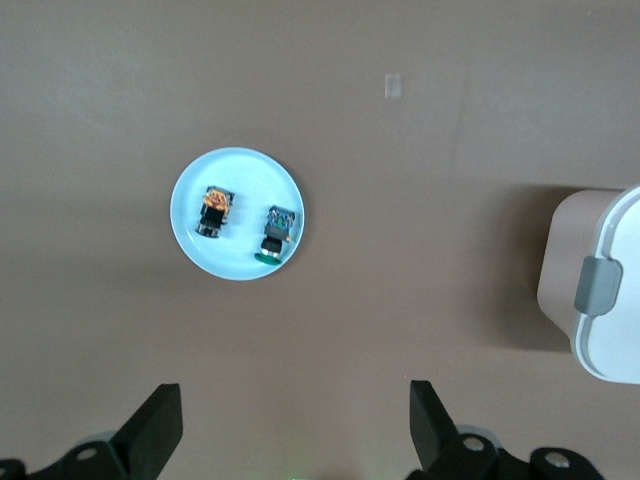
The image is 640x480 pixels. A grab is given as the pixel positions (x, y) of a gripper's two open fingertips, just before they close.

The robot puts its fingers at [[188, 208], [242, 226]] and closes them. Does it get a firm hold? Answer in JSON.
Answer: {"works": true}

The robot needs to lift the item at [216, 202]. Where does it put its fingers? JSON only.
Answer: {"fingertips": [[198, 205], [236, 217]]}

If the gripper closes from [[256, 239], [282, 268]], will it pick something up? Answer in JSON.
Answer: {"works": true}

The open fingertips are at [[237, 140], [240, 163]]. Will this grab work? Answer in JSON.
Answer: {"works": true}

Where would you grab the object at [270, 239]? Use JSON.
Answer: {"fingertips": [[260, 206], [309, 242]]}

